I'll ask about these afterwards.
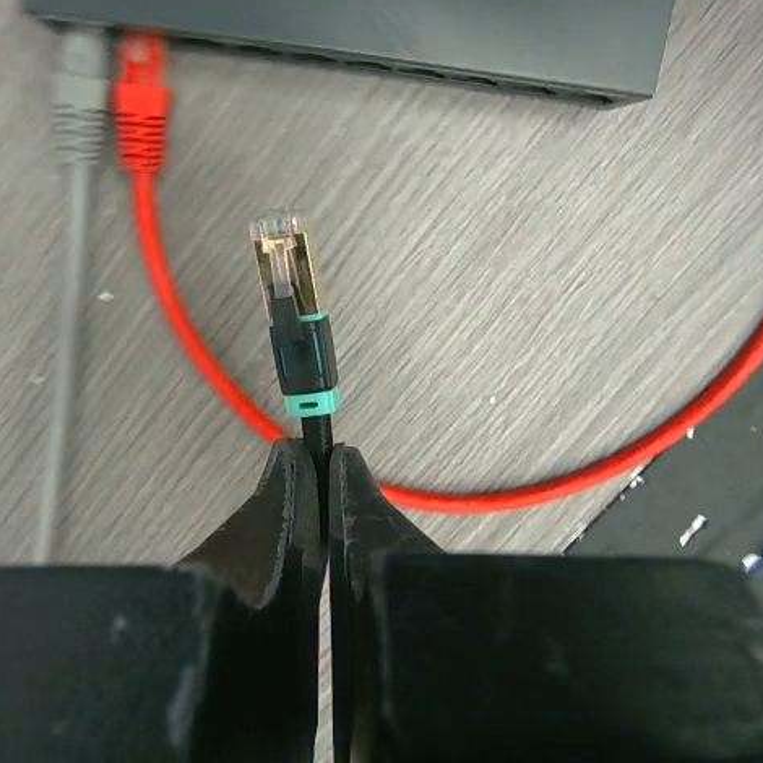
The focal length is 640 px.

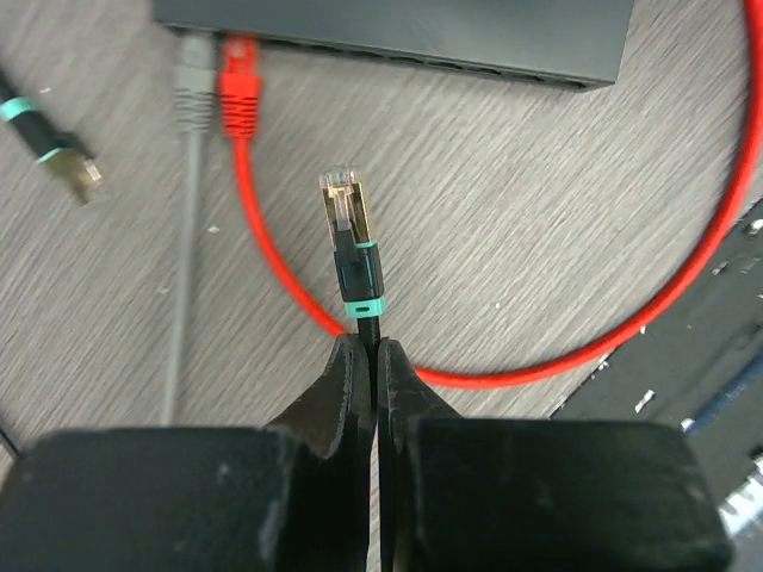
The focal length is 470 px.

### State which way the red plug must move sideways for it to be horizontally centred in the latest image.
right

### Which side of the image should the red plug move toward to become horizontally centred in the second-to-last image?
right

